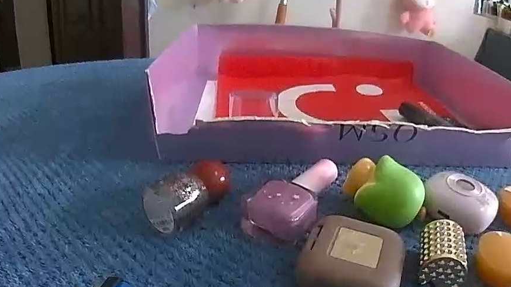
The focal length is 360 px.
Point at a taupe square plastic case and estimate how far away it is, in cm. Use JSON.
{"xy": [349, 263], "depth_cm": 15.7}
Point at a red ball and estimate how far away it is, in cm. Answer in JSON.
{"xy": [212, 173], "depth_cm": 21.1}
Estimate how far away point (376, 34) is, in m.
0.424
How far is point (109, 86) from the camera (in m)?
0.404
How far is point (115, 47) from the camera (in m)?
0.777
